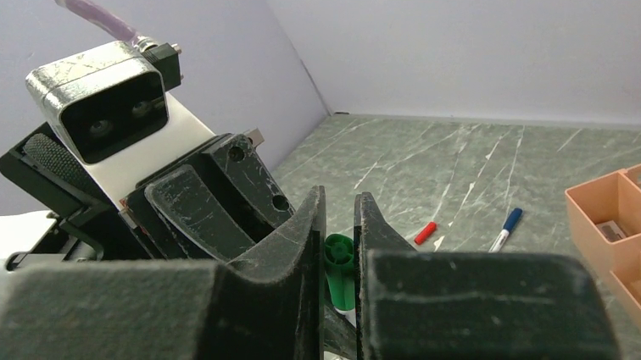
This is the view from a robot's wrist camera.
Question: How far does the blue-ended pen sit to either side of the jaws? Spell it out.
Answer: right by twenty-three centimetres

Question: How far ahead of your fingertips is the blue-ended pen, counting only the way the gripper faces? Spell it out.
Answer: nineteen centimetres

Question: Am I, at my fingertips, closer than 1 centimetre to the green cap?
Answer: no

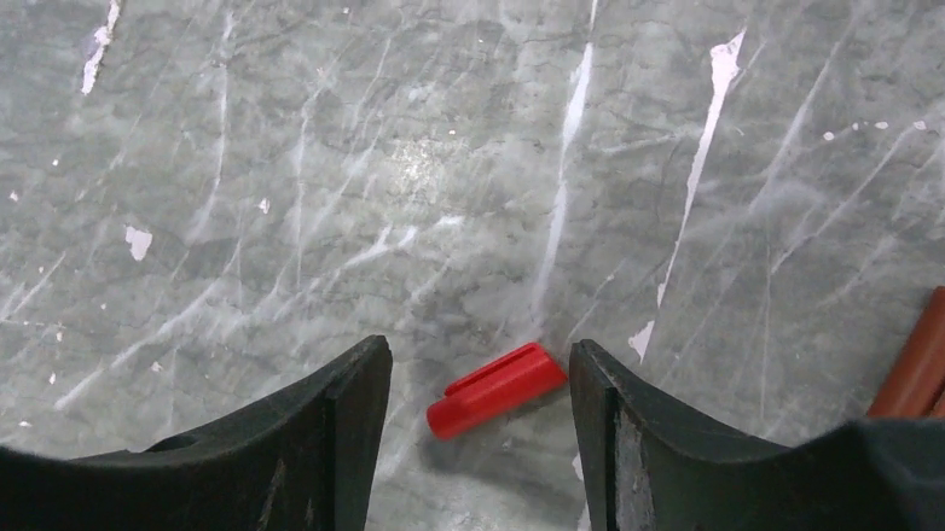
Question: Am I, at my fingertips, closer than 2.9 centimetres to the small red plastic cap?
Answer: yes

